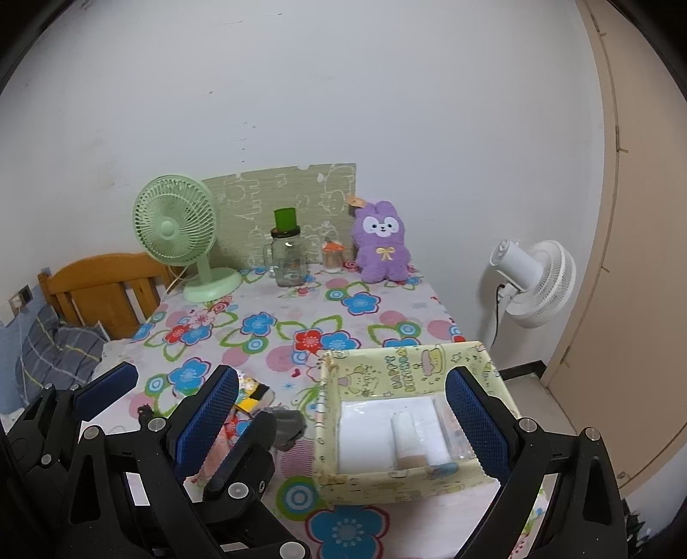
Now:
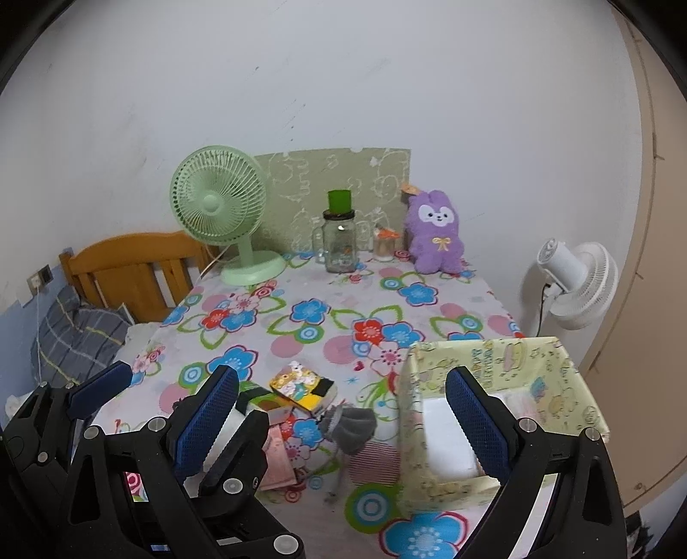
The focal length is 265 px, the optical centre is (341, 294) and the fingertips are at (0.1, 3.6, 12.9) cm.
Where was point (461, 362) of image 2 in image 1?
[376, 368]
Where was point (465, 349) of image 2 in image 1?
[378, 356]
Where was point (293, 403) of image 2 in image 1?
[236, 406]
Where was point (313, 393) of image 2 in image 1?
[251, 397]
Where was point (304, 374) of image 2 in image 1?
[245, 381]
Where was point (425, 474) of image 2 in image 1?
[318, 465]
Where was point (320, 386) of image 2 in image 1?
[258, 391]
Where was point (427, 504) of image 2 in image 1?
[330, 494]
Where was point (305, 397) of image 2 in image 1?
[244, 401]
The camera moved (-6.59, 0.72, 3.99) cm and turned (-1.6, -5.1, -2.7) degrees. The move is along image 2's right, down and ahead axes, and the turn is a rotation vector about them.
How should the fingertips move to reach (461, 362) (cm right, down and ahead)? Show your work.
In image 1: (376, 368)
Lens distortion: too large to triangulate
Estimated depth ≈ 26.0 cm
Right of the camera ≈ 13.0 cm
Down from the camera ≈ 7.3 cm
From the fingertips = (right, down, depth) - fingertips = (13.0, 7.3, 26.0) - (0.1, 3.6, 12.9) = (12.9, 3.7, 13.1) cm
If I closed now, would that point be between the fingertips? no
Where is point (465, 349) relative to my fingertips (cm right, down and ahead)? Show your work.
In image 1: (378, 356)
Lens distortion: too large to triangulate
Estimated depth ≈ 25.3 cm
Right of the camera ≈ 13.0 cm
Down from the camera ≈ 5.8 cm
From the fingertips = (right, down, depth) - fingertips = (13.0, 5.8, 25.3) - (0.1, 3.6, 12.9) = (12.9, 2.2, 12.4) cm
If I closed now, would that point be between the fingertips? no
